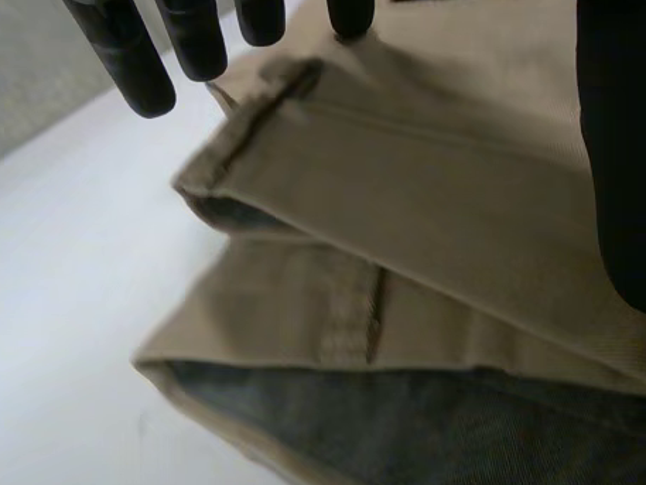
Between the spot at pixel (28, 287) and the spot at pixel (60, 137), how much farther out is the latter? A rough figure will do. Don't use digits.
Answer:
Twenty-four centimetres.
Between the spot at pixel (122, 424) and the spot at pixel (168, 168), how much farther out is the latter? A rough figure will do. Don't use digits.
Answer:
Fifteen centimetres.
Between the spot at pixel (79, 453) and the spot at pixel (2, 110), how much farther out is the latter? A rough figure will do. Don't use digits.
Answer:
Forty centimetres.
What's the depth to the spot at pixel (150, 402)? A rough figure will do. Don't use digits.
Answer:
Eighteen centimetres.
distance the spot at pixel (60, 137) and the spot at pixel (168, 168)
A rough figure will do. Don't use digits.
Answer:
Twenty-seven centimetres.
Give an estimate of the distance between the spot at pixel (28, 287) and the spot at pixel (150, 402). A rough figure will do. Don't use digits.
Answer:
Fifteen centimetres.
